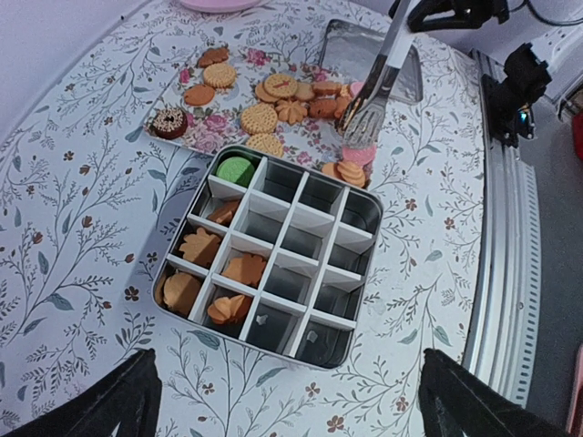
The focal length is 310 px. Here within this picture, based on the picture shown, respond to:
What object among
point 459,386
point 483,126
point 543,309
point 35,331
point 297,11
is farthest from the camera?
point 297,11

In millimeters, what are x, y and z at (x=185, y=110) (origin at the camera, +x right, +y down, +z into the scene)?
(-139, -140, 387)

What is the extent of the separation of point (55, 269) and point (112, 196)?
0.112 metres

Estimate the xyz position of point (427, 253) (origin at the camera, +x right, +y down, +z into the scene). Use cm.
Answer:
(17.2, 4.9, 35.7)

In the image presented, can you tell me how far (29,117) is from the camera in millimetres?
353

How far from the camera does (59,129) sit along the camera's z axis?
1.157 feet

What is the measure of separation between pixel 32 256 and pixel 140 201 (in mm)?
158

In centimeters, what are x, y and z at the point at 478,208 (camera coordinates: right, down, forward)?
(28.0, -0.9, 40.0)

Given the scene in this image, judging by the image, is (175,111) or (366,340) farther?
(175,111)

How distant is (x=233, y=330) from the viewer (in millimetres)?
278

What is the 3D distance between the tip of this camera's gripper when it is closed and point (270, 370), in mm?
214

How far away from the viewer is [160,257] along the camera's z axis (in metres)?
0.310

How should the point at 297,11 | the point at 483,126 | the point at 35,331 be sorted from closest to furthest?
the point at 35,331 → the point at 483,126 → the point at 297,11

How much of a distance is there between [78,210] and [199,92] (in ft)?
0.736

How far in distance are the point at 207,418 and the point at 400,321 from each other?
22.9 centimetres

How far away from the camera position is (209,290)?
265mm

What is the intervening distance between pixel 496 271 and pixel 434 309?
125 mm

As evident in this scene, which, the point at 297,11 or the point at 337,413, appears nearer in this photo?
the point at 337,413

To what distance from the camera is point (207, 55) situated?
0.424m

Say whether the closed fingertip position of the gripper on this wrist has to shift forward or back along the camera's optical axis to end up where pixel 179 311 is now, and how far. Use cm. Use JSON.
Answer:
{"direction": "forward", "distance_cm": 18.1}

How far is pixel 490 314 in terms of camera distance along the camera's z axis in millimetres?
334

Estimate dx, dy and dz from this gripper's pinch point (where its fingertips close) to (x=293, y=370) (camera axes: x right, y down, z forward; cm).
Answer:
(0.5, 10.4, 19.0)

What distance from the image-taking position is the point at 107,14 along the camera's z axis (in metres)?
0.450

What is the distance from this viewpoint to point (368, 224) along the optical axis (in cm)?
33.0

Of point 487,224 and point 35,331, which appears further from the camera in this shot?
point 487,224

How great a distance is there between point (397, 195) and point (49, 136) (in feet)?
1.619

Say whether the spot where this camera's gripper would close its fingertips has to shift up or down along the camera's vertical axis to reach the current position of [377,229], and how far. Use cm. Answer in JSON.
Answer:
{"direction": "up", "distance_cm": 3.6}
